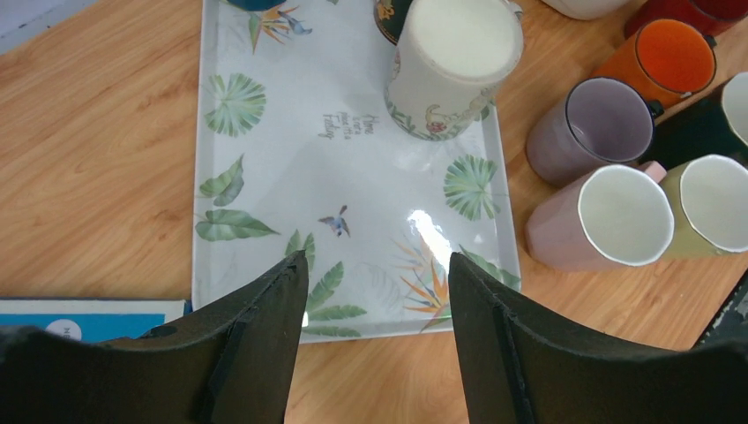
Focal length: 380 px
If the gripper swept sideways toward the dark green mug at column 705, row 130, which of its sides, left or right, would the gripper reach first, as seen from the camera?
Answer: Left.
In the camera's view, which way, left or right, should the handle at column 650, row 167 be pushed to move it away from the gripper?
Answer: Right.
